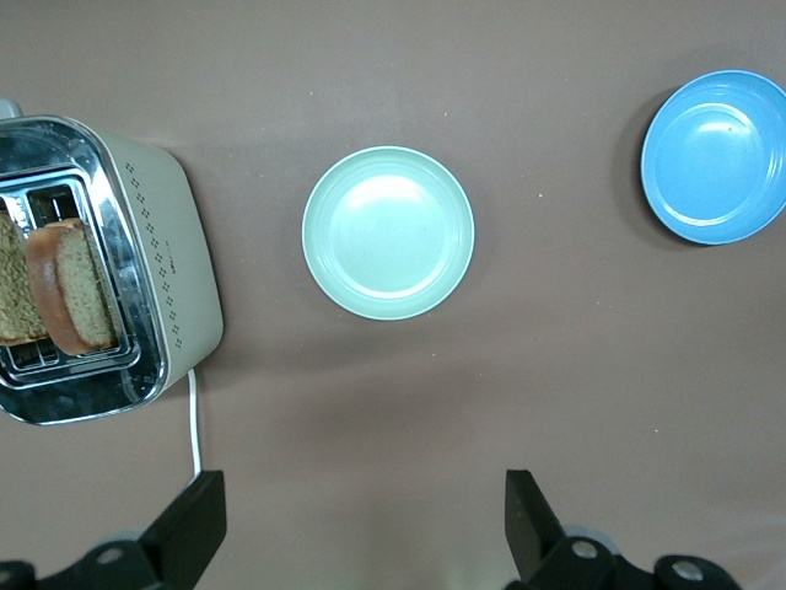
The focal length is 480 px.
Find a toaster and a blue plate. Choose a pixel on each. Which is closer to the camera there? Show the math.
Toaster: at (64, 169), depth ≈ 36.8 cm
Blue plate: at (714, 178), depth ≈ 57.0 cm
Comparison: 36.8 < 57.0
Closer: toaster
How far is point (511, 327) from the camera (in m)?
0.597
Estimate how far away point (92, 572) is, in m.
0.098
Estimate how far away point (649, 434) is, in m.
0.631
